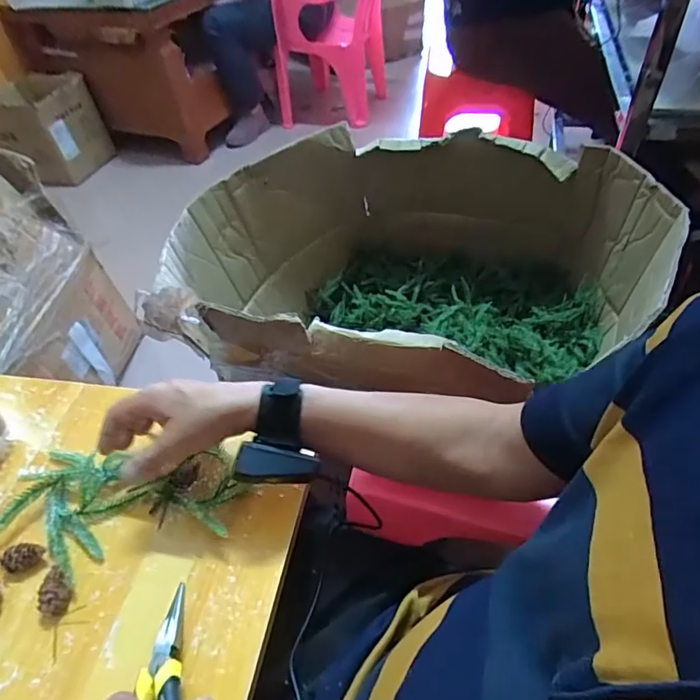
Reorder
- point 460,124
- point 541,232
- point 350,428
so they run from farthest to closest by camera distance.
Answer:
1. point 460,124
2. point 541,232
3. point 350,428

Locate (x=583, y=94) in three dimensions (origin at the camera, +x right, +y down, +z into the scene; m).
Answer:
(0.579, -0.629, 1.249)

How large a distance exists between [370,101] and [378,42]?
9.00 inches

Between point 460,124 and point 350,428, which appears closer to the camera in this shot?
point 350,428

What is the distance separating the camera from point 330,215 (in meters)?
1.11

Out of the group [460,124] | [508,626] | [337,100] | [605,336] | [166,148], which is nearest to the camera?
[508,626]

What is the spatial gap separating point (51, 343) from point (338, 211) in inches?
25.49

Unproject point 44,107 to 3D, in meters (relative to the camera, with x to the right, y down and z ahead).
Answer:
(-1.080, -0.858, 1.875)

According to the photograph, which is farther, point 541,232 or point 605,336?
point 541,232

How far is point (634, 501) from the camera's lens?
0.24 metres

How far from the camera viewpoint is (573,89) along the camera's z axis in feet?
4.03

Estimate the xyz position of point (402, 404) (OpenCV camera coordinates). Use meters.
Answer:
(0.046, 0.048, 0.436)

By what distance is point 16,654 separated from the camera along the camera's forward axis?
0.40m

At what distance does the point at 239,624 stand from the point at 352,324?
77.1 cm

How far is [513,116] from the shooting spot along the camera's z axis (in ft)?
3.88

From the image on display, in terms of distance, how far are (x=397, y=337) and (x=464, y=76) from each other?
0.86m

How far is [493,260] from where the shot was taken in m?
1.12

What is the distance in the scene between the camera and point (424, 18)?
2456 millimetres

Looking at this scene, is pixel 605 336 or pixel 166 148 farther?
pixel 166 148

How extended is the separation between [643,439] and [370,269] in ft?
3.17

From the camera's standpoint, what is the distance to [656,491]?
23.8cm

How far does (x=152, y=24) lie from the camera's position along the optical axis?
1844 mm

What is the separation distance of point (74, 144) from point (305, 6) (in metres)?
0.99
